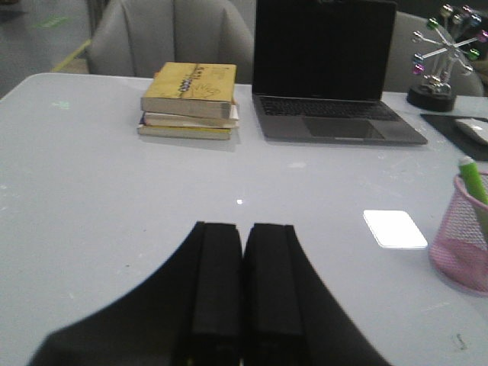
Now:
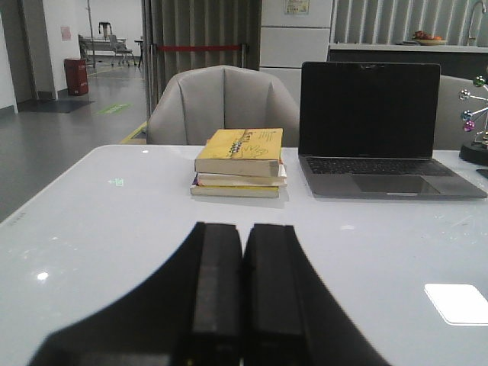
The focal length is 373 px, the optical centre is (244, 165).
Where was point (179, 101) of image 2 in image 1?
[123, 24]
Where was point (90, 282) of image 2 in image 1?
[29, 231]
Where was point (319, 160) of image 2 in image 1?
[273, 100]
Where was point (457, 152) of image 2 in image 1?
[405, 94]
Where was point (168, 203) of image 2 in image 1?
[113, 144]
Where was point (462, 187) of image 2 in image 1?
[405, 132]
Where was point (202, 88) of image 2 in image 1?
[150, 10]
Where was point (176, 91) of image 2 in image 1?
[119, 14]
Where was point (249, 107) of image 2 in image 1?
[202, 36]
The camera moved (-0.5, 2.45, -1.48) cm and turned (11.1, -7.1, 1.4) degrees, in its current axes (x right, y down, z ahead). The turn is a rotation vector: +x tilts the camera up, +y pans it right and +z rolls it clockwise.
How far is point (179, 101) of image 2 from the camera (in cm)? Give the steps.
Same point in image 1: (123, 24)
Lens distortion: small
With the camera's turn undone = (123, 24) rotated by (-11.1, 7.1, -1.4) degrees = (175, 107)
Shift in y = 107 - 101 = 6 px, too small to triangulate
Depth by eye ≈ 113.0 cm
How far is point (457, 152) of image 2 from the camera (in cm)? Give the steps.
Same point in image 1: (405, 94)
Lens distortion: small
With the camera's turn undone = (405, 94) rotated by (-11.1, 7.1, -1.4) degrees = (458, 160)
Shift in y = 160 - 152 = 8 px, too small to triangulate
Depth by eye ≈ 92.1 cm
